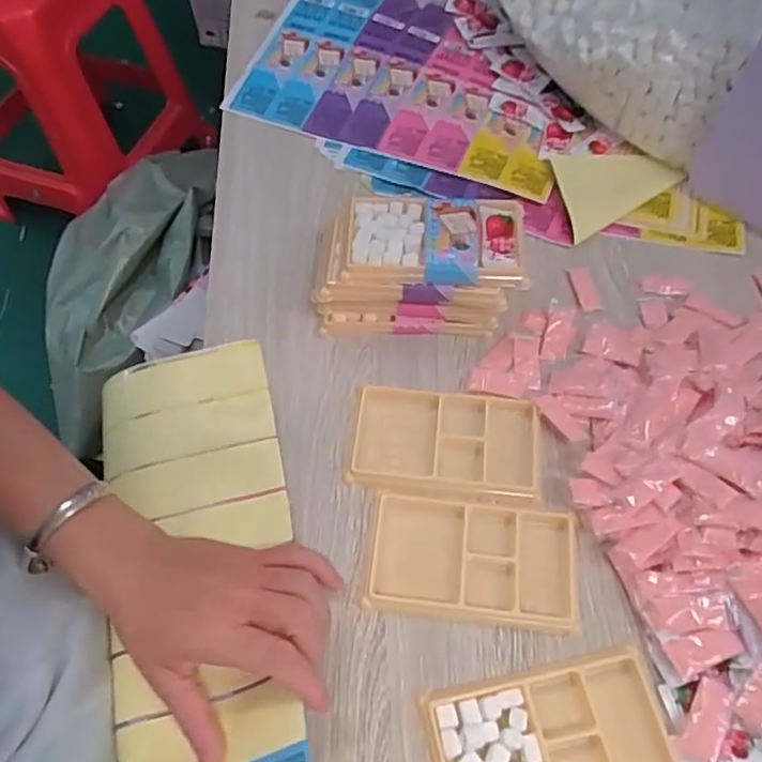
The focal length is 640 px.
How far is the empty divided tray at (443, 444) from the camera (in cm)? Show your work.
Edge pixels: (353, 434), (539, 454)
True size ~ 13.1 cm
Size in pixels = sqrt((539 - 353)**2 + (454 - 434)**2) = 187 px
Depth = focal length * true size / size in pixels = 640 * 13.1 / 187 = 44.8 cm
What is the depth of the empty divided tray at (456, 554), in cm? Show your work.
Edge pixels: (366, 549), (577, 575)
True size ~ 13.6 cm
Size in pixels = sqrt((577 - 366)**2 + (575 - 549)**2) = 213 px
Depth = focal length * true size / size in pixels = 640 * 13.6 / 213 = 40.9 cm
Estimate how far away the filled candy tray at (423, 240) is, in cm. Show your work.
Edge pixels: (347, 238), (522, 246)
True size ~ 12.9 cm
Size in pixels = sqrt((522 - 347)**2 + (246 - 238)**2) = 175 px
Depth = focal length * true size / size in pixels = 640 * 12.9 / 175 = 47.2 cm
